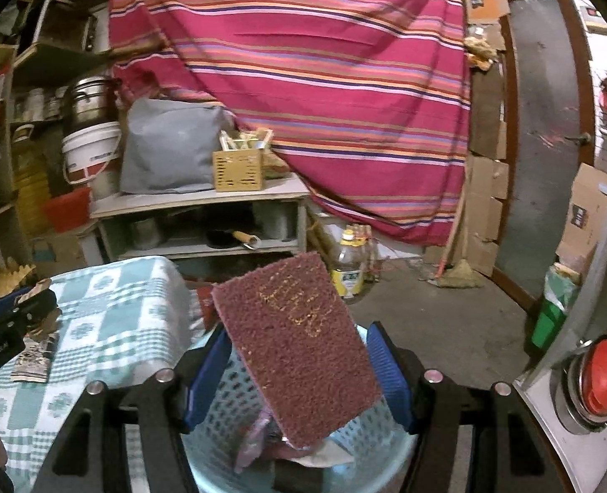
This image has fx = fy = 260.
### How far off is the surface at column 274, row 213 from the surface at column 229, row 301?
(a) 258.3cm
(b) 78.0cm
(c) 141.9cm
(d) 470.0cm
(b) 78.0cm

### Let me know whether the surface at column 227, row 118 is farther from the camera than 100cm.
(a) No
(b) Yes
(a) No

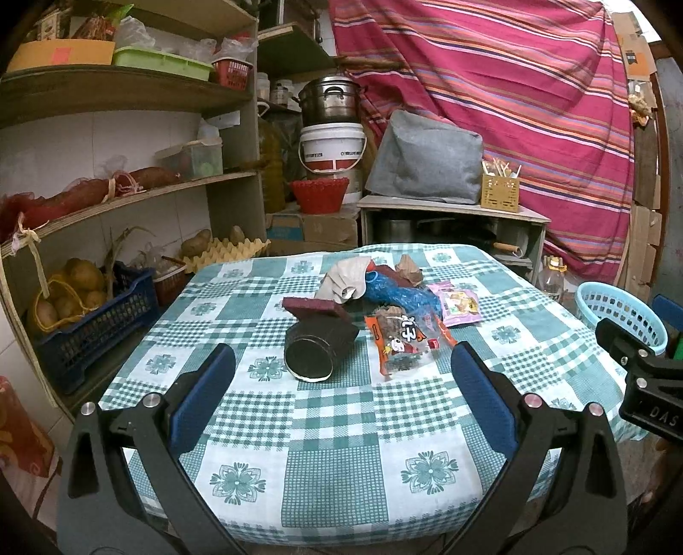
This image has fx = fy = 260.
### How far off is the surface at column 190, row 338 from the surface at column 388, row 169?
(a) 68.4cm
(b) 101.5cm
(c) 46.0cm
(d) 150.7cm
(b) 101.5cm

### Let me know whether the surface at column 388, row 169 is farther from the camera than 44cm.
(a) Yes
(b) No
(a) Yes

